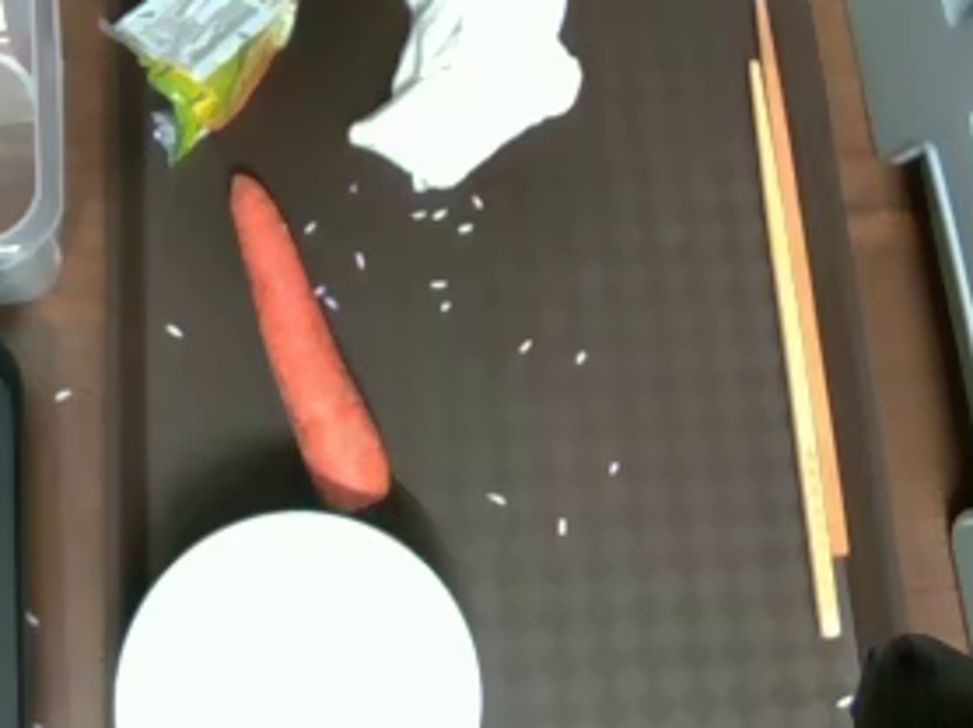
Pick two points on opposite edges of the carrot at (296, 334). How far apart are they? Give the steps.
Actual size: about 13.6 cm
Edges: (234, 177), (365, 506)
Size in the image = sqrt((365 - 234)^2 + (506 - 177)^2) = 354 px
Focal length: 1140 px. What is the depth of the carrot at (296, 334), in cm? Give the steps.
Distance from the camera = focal length * actual size / size in the image = 1140 * 13.6 / 354 = 43.8 cm
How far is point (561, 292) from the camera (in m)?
0.46
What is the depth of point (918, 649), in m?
0.09
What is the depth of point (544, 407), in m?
0.45
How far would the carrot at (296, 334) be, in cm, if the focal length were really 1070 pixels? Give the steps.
Distance from the camera = focal length * actual size / size in the image = 1070 * 13.6 / 354 = 41.1 cm
